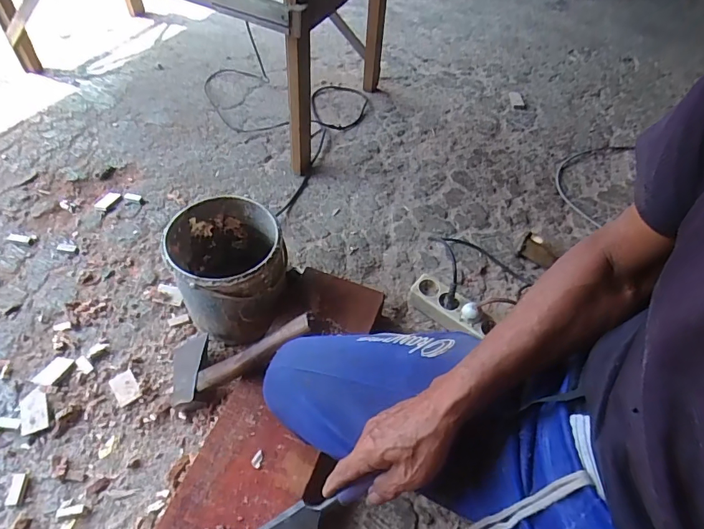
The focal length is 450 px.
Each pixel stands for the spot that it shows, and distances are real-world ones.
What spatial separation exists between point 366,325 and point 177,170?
604mm

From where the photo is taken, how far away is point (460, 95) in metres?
1.339

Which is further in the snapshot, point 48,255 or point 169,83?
point 169,83

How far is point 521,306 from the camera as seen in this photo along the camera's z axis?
0.431m

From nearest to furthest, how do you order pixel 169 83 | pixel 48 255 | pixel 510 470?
pixel 510 470 < pixel 48 255 < pixel 169 83

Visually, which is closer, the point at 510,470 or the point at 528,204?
the point at 510,470

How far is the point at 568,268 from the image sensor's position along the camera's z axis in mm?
423

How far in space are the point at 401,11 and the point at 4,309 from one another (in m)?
1.562

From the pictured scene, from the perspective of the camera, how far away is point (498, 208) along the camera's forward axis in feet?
3.480

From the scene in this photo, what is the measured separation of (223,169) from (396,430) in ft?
2.650

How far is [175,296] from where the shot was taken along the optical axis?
832mm

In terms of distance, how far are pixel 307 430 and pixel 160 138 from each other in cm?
85.8

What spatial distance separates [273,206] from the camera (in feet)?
3.275

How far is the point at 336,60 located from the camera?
1.403 meters

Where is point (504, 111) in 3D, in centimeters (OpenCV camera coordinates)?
(44.7, -44.5, 131.5)

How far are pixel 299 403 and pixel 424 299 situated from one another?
360mm

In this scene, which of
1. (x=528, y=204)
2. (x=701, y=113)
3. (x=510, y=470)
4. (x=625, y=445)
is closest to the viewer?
(x=701, y=113)

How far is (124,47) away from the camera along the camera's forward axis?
1.340 m

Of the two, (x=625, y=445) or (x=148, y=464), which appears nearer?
(x=625, y=445)

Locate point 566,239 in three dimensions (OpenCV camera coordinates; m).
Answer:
(0.478, -0.055, 1.004)

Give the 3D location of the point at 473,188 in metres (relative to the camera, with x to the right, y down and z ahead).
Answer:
(0.293, -0.185, 1.088)

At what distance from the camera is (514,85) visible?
4.604 feet

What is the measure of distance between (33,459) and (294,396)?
0.423 metres
